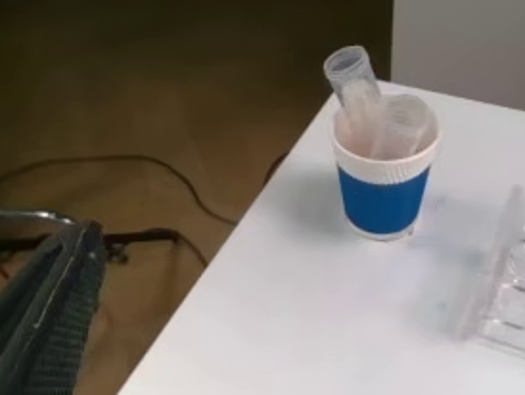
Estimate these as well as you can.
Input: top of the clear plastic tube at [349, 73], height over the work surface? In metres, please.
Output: Approx. 0.130 meters
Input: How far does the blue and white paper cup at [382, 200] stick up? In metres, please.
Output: Approx. 0.081 meters
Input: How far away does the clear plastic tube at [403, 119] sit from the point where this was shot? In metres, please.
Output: Approx. 0.450 meters
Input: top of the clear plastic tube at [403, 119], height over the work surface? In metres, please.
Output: Approx. 0.103 meters
